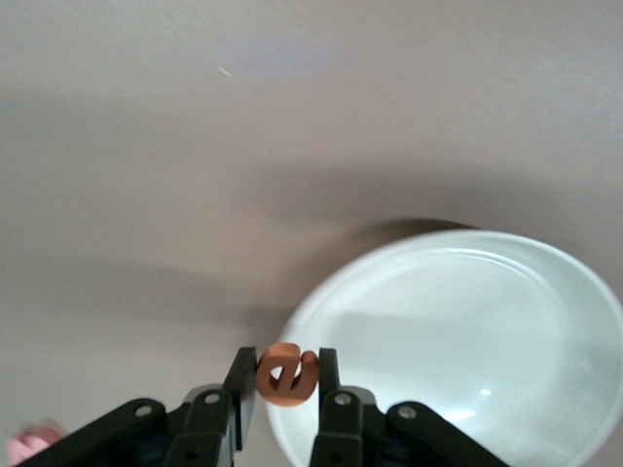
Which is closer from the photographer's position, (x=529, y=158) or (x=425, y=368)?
(x=529, y=158)

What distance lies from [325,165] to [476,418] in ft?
0.619

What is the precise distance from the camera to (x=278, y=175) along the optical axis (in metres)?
0.194

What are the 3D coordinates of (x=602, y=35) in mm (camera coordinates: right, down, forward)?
(133, -92, 173)

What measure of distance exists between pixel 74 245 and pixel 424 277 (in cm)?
19.4

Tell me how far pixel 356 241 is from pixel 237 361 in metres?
0.092

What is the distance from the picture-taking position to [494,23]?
17.2cm

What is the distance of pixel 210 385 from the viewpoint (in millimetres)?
125

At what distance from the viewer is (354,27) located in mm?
172

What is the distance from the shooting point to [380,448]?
10.6 centimetres

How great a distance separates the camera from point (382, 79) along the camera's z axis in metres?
0.179

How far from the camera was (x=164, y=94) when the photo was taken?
0.596 ft

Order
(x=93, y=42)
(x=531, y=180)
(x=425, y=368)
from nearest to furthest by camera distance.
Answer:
(x=93, y=42)
(x=531, y=180)
(x=425, y=368)

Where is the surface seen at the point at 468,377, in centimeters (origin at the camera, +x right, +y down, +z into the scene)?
(9.5, 8.7, 22.9)

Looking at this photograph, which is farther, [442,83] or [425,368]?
[425,368]

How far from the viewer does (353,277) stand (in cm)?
19.5

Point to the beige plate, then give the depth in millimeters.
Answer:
(506, 321), 216 millimeters

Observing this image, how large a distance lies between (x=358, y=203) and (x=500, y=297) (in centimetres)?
9.6
